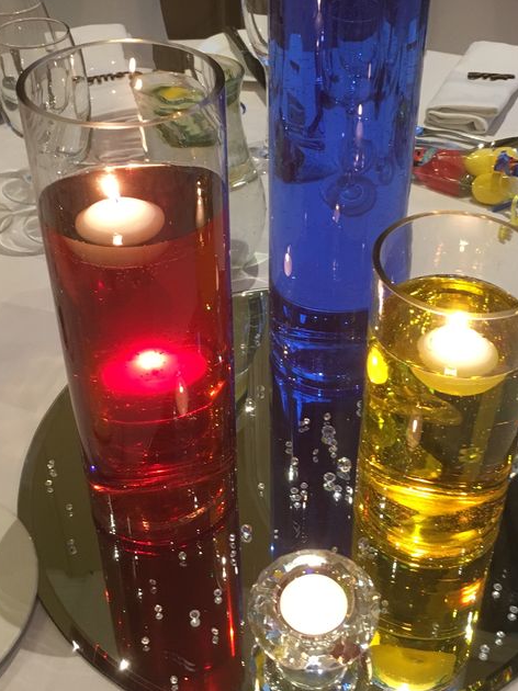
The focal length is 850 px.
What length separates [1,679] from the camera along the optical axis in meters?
0.50

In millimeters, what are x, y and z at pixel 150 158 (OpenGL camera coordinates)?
(-63, 110, -498)

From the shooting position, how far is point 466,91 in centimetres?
100

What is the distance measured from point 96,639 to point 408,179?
1.22ft

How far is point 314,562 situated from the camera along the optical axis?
0.52m

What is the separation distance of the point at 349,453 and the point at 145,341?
19cm

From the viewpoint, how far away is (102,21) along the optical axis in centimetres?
155

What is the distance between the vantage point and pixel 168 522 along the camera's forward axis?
57 centimetres

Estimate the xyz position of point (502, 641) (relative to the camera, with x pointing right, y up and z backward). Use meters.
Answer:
(0.14, -0.17, -0.51)

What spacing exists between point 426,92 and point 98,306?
0.71m

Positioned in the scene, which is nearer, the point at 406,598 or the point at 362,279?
the point at 406,598

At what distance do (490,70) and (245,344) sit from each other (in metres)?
0.56

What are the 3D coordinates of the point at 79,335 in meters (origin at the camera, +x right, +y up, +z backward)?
(-0.10, 0.01, -0.51)

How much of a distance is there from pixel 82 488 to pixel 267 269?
0.96 ft

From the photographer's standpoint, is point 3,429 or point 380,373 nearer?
point 380,373

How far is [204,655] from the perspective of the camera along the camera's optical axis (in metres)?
0.51

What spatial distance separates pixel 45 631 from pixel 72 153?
28 cm

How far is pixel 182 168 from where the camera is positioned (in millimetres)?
502

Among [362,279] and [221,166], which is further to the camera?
[362,279]

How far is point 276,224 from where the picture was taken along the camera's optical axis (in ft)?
2.09

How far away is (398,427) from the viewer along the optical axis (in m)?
0.52
